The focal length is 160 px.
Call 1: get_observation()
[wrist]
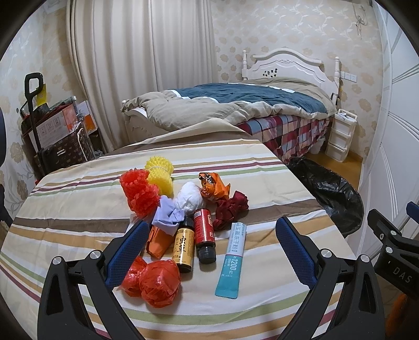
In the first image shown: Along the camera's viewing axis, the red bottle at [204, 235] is 17.7 centimetres out.
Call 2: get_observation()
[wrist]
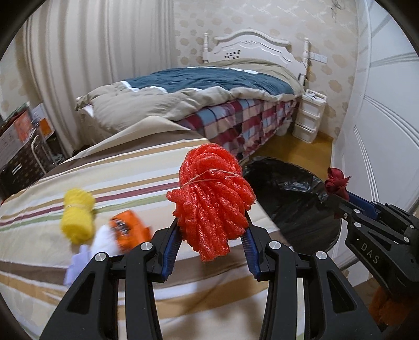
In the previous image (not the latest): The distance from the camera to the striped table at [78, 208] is 23.9 centimetres.
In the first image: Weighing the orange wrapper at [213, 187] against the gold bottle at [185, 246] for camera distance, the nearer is the gold bottle.
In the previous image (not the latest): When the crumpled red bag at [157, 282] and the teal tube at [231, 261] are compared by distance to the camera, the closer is the crumpled red bag.
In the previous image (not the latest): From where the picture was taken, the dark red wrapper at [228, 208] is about 20.6 centimetres away.
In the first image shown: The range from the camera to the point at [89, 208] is 24.1 centimetres.
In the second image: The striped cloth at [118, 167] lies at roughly 27.7 centimetres from the camera.
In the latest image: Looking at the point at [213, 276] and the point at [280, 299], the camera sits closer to the point at [280, 299].
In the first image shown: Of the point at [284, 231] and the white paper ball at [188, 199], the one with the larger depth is the white paper ball at [188, 199].
